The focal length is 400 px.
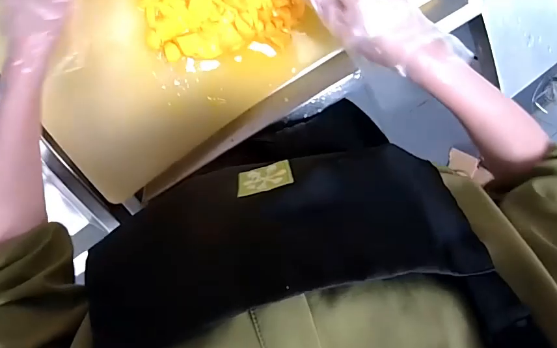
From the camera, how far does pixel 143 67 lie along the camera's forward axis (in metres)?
0.36

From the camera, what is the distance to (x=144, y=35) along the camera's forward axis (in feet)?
1.17

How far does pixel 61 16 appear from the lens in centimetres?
24.7

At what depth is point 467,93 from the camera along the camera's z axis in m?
0.31

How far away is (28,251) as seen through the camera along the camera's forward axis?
0.26 meters

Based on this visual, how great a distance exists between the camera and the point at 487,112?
0.31 m

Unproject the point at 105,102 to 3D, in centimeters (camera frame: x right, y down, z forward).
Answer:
(-17.0, -7.2, 36.9)

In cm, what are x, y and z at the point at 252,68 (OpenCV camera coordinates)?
(-2.5, -10.7, 40.0)

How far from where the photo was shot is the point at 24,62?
241 millimetres

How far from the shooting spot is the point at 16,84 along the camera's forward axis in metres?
0.24

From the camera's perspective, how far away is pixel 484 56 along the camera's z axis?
489mm
